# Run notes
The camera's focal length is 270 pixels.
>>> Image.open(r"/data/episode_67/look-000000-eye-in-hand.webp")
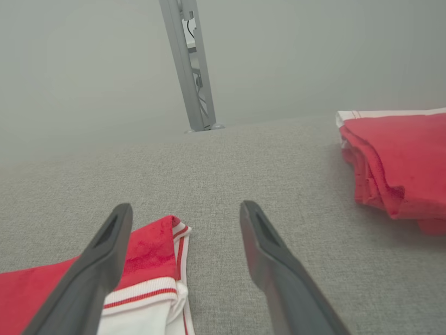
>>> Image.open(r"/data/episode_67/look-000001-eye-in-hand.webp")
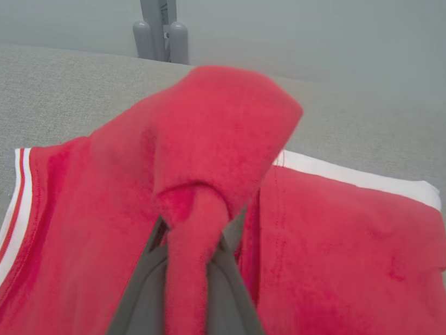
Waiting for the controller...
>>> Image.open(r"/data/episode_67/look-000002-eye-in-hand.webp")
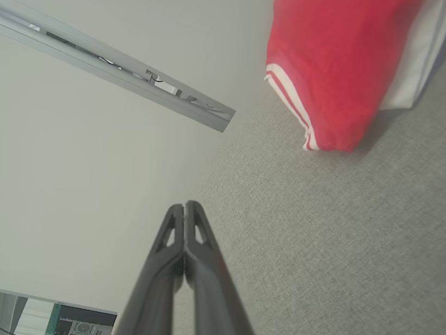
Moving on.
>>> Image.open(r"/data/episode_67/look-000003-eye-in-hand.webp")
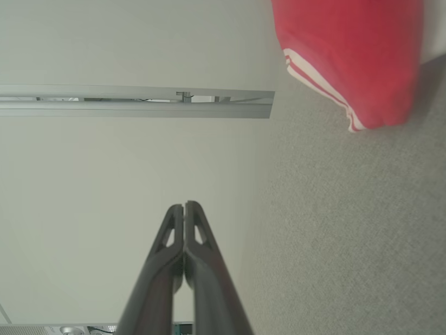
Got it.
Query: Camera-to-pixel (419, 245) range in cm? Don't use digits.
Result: Seventeen centimetres.
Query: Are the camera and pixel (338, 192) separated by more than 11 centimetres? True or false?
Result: True.
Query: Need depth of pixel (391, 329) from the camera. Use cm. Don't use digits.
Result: Eighteen centimetres.
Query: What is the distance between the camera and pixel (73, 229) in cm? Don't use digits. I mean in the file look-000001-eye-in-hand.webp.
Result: Seventeen centimetres.
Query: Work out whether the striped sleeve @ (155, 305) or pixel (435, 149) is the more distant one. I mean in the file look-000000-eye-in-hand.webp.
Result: Pixel (435, 149).
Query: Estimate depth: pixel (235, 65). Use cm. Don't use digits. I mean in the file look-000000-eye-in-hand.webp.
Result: Sixty-five centimetres.
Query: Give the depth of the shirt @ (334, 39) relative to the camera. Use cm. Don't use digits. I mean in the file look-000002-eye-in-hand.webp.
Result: Twenty centimetres.
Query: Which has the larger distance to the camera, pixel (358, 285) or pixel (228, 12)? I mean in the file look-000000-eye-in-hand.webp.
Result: Pixel (228, 12).
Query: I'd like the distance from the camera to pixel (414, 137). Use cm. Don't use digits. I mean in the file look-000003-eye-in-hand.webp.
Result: Eighteen centimetres.
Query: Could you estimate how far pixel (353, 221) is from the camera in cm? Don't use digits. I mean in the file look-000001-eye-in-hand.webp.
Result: Twenty centimetres.
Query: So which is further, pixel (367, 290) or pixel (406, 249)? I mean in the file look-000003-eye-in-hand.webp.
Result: Pixel (367, 290).
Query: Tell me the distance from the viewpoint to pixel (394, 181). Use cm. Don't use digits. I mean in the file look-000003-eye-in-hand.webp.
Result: Eighteen centimetres.
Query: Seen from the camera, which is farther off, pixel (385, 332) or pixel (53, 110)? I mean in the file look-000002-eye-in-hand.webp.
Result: Pixel (53, 110).
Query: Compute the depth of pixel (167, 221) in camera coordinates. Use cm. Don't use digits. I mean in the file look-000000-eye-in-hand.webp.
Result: Twenty centimetres.
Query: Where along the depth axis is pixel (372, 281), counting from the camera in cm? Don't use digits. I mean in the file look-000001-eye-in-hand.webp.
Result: Eighteen centimetres.
